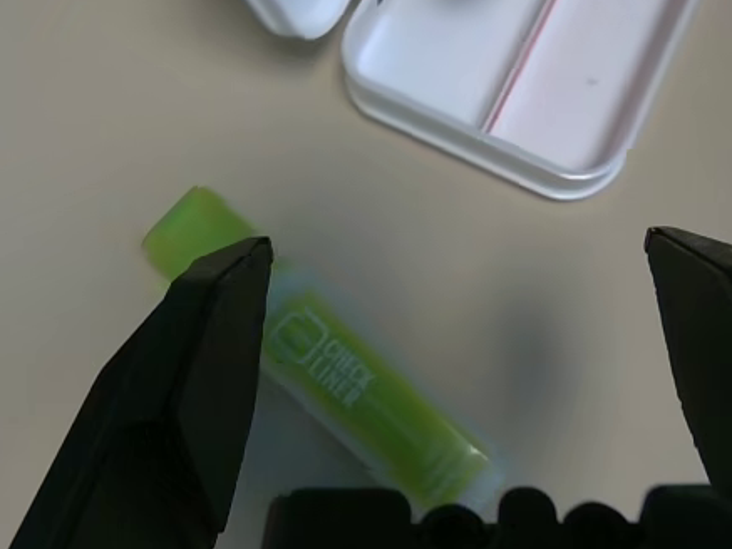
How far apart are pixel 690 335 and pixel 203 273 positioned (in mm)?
78

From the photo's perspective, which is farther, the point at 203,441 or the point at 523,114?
the point at 523,114

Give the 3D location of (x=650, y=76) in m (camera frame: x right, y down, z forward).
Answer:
(0.088, -0.061, 0.195)

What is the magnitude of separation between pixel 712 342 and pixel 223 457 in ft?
0.238

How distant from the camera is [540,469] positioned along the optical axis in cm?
17.5

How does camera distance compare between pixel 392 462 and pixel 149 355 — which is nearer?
pixel 149 355

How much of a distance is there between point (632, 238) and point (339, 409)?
0.316 ft

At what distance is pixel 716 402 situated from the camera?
9.3 centimetres

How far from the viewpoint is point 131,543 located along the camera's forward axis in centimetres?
8.0

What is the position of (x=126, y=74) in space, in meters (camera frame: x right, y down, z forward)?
(-0.072, -0.060, 0.200)

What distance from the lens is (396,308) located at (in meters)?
0.185

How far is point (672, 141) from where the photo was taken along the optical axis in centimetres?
19.3

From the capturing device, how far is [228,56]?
20.1 cm

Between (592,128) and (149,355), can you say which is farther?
(592,128)

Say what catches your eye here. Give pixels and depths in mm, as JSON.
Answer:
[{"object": "flat green highlighter", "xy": [320, 364], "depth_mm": 179}]

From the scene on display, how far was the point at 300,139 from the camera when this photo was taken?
0.195m

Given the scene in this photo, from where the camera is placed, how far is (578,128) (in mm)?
193

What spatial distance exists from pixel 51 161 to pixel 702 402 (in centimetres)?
18.0
